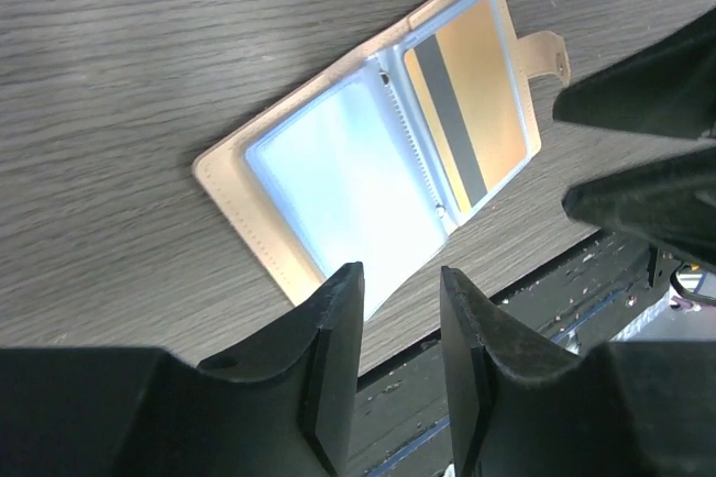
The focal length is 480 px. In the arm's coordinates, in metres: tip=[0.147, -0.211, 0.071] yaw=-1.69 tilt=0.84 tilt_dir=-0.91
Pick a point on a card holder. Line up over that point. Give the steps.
Card holder: at (361, 169)
Spot straight below the gripper: (318, 229)
Offset right in the picture ~ 0.021 m
Offset up in the picture ~ 0.021 m
Picture right, in the arm's axes = (cos(yaw), sin(yaw)) = (cos(-1.69), sin(-1.69)) = (-0.119, -0.993)
Picture up, in the arm's axes = (-sin(yaw), cos(yaw)) = (0.993, -0.119)
Move = offset right * picture right + offset up * picture up = 0.021 * (-0.119, -0.993) + 0.021 * (0.993, -0.119) = (0.018, -0.023) m
New position = tip + move = (0.147, -0.211) + (0.018, -0.023) = (0.165, -0.234) m
Length of the move = sqrt(0.018**2 + (-0.023)**2) = 0.029 m
Lined up before moving (within 0.02 m)? 0.029 >= 0.02, so no
